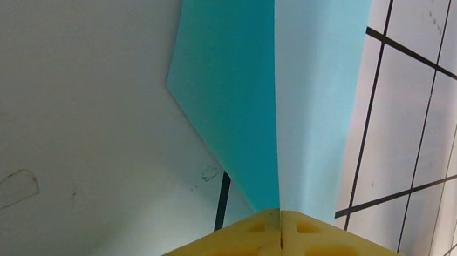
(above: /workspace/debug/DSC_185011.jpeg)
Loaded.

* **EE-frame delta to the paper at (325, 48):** right: 2.1 cm, up: 2.7 cm, forward: 7.5 cm
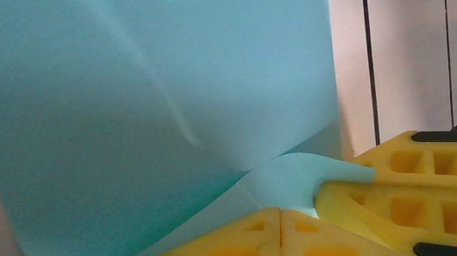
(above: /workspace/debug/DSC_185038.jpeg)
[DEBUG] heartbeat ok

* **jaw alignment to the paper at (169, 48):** left: 2.6 cm, up: 4.7 cm
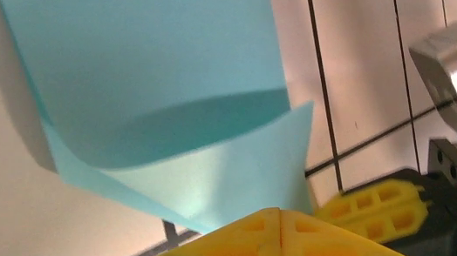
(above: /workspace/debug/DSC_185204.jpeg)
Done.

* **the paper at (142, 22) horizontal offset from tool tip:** left: 4.6 cm
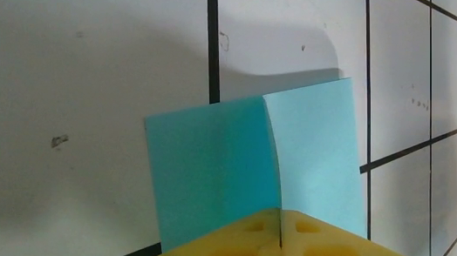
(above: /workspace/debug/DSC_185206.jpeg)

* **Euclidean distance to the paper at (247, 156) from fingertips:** 2.5 cm
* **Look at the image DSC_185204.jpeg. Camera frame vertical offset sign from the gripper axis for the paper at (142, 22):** up
